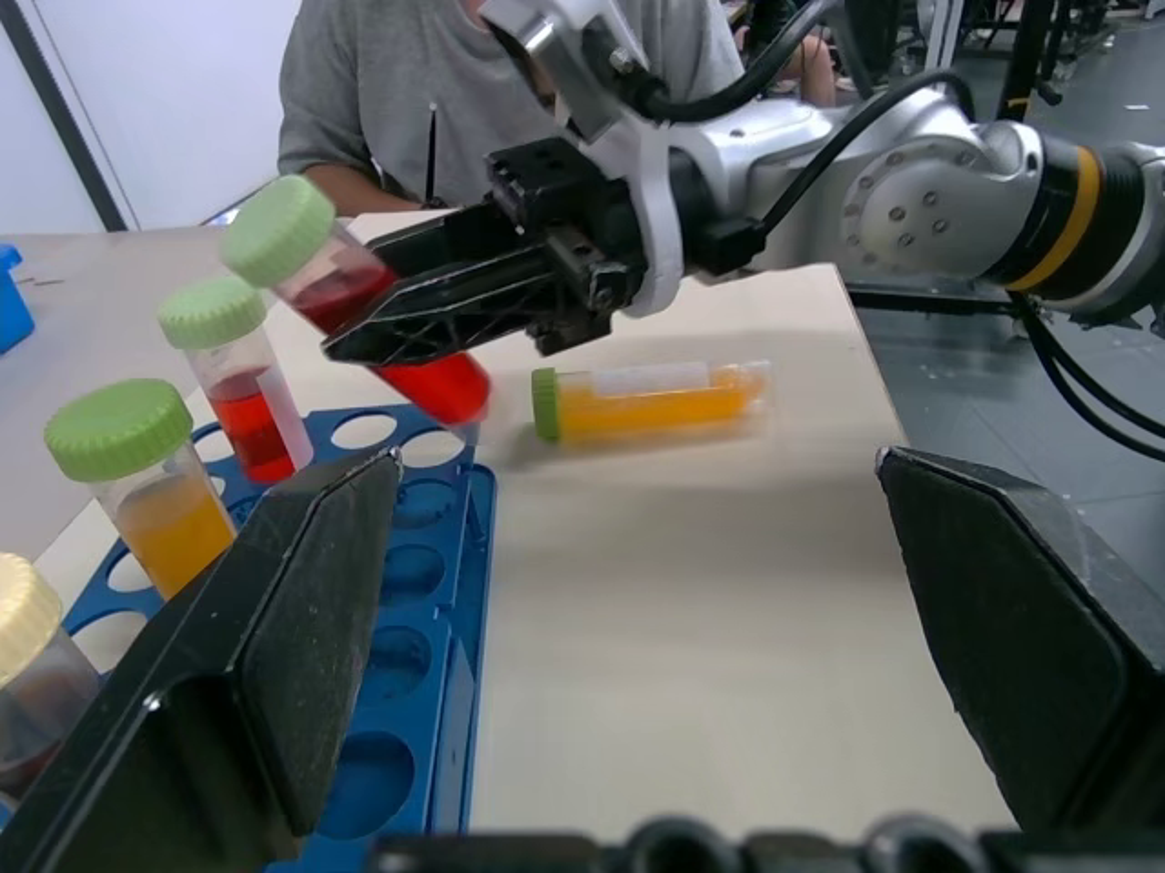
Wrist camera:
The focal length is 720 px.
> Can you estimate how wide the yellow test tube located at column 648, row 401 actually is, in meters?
Approx. 0.037 m.
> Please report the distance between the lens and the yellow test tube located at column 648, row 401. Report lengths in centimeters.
Approx. 35.3 cm.
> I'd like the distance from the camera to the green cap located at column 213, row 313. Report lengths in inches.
Approx. 9.8 in.
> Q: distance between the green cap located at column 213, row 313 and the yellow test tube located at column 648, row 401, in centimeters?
Approx. 19.3 cm.
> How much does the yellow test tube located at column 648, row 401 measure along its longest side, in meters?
Approx. 0.113 m.
